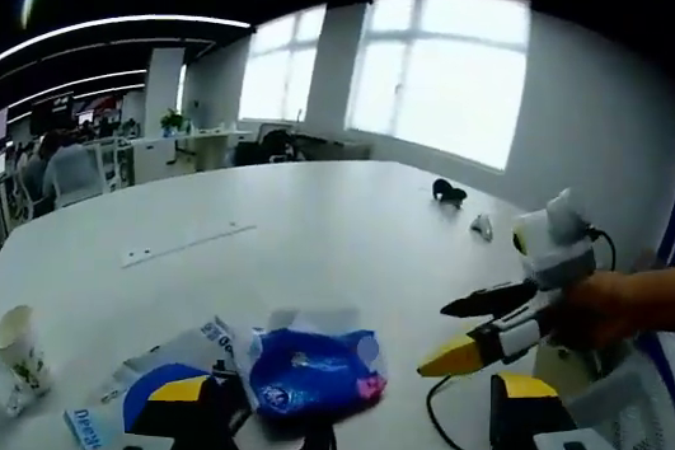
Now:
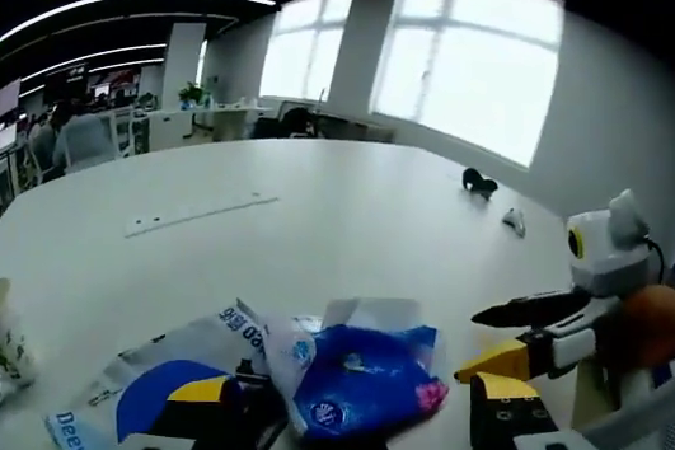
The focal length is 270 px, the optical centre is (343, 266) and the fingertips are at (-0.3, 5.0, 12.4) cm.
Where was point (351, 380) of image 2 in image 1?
[297, 373]
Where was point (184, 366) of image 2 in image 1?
[175, 369]
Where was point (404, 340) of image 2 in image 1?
[345, 341]
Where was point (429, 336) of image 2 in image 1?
[367, 337]
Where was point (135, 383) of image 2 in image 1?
[136, 383]
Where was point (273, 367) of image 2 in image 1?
[239, 364]
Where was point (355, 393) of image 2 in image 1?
[300, 382]
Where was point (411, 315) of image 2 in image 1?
[350, 321]
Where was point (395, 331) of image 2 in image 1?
[336, 334]
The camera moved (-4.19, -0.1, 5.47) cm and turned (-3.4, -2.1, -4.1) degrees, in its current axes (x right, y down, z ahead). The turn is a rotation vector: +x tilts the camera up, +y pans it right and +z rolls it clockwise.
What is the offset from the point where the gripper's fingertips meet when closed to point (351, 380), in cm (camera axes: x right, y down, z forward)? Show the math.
Same point in image 1: (297, 373)
Lens distortion: too large to triangulate
Estimated depth ≈ 16.8 cm
Right of the camera ≈ 0.5 cm
Down from the camera ≈ 7.6 cm
Offset = (right, down, depth) - fingertips = (0.5, 7.6, 16.8) - (-0.3, 5.0, 12.4) = (0.8, 2.6, 4.4) cm
Would closing now pinch that exact spot? no
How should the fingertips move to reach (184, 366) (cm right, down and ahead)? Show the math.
Same point in image 1: (175, 369)
Lens distortion: too large to triangulate
Estimated depth ≈ 17.0 cm
Right of the camera ≈ -12.2 cm
Down from the camera ≈ 7.7 cm
Offset = (right, down, depth) - fingertips = (-12.2, 7.7, 17.0) - (-0.3, 5.0, 12.4) = (-11.9, 2.7, 4.6) cm
Would closing now pinch that exact spot? no
